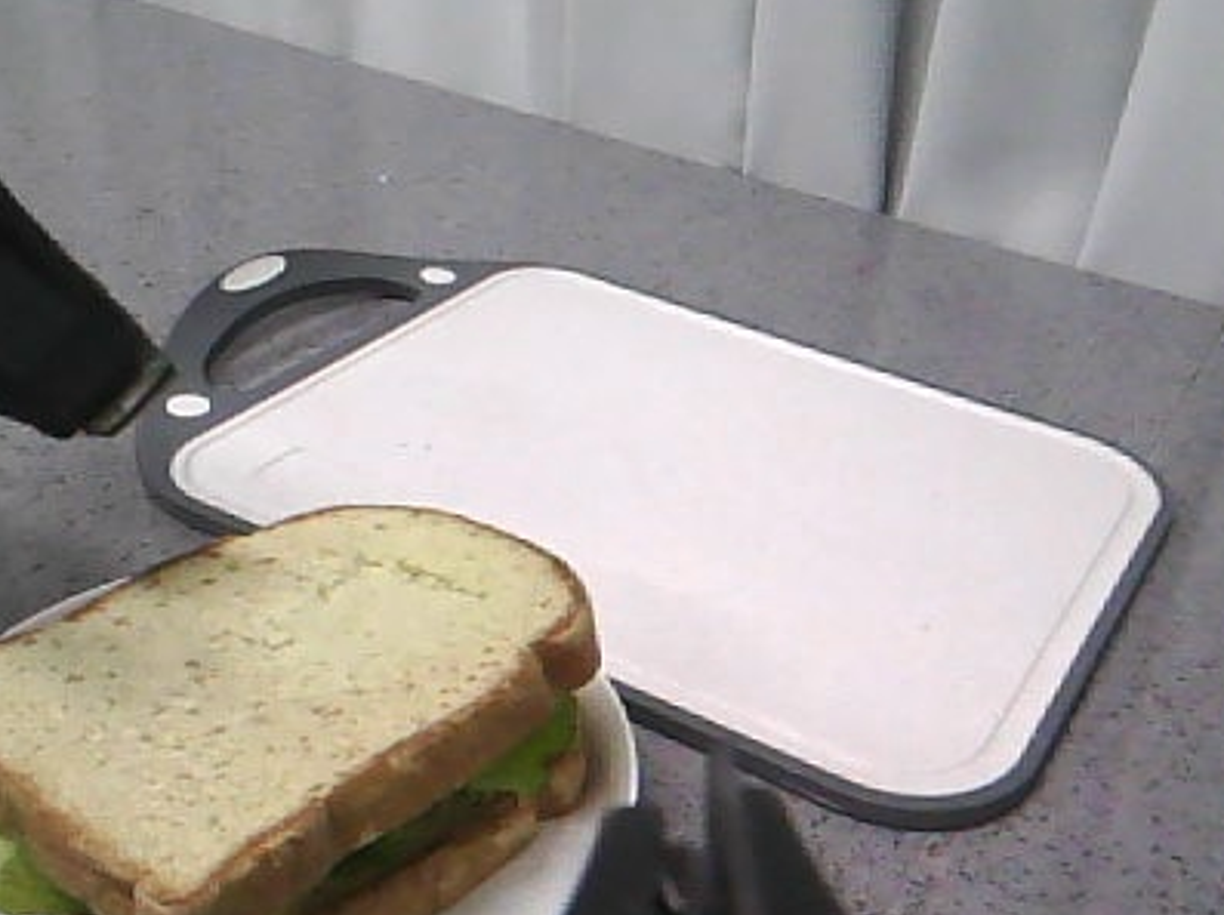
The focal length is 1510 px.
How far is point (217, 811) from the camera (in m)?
0.302
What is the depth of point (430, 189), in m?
0.778
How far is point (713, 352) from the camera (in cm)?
63.9
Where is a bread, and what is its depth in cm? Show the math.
Location: (189, 744)
Edge pixels: (31, 855), (589, 615)
Size in pixels = √((589 − 31)² + (855 − 615)²) = 607 px
Physical size ≈ 13.2 cm
Depth = focal length × physical size ÷ size in pixels = 1510 × 13.2 ÷ 607 = 32.8 cm
